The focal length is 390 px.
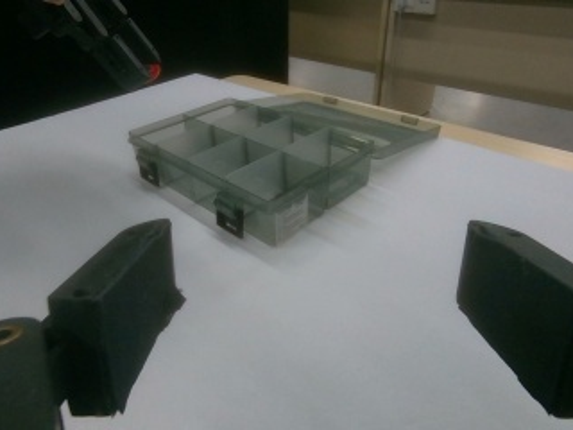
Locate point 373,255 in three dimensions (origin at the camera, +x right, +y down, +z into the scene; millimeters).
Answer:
(62, 29, 280)

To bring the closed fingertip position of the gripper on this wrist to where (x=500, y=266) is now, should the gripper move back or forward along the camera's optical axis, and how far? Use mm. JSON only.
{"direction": "back", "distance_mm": 30}

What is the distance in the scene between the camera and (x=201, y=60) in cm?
138.6

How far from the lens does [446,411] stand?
18.6cm

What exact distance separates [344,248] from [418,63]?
1.617 metres

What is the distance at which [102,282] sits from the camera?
6.9cm

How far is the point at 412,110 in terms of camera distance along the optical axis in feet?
6.841

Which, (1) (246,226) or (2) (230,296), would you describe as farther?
(1) (246,226)

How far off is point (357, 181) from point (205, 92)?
351 millimetres

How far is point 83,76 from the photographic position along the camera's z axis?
2.841 feet

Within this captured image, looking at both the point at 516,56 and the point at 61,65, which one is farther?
the point at 516,56

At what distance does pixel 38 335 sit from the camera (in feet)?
0.200

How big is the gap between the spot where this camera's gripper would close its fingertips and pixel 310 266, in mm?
161

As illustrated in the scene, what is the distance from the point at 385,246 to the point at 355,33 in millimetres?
1716

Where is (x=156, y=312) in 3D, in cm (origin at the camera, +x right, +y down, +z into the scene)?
(-3.0, 2.2, 8.8)

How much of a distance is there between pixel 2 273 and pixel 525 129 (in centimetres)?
234.4

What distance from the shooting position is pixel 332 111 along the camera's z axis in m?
0.504

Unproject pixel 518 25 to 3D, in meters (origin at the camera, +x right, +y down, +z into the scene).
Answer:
(0.812, -0.662, 1.361)

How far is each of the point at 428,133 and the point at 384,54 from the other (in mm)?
1453

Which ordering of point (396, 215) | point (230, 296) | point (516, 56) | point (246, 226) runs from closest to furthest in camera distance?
point (230, 296), point (246, 226), point (396, 215), point (516, 56)

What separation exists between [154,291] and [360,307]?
0.176 meters

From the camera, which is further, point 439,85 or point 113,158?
point 439,85

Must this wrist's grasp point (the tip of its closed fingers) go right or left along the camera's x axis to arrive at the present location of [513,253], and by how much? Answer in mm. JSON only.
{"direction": "right", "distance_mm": 39}

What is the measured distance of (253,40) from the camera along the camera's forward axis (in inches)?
59.37

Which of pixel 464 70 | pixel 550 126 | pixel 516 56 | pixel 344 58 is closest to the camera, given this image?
pixel 516 56

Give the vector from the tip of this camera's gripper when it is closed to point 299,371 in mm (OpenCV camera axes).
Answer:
(0, 74, 92)

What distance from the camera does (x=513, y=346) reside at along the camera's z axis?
0.262 feet
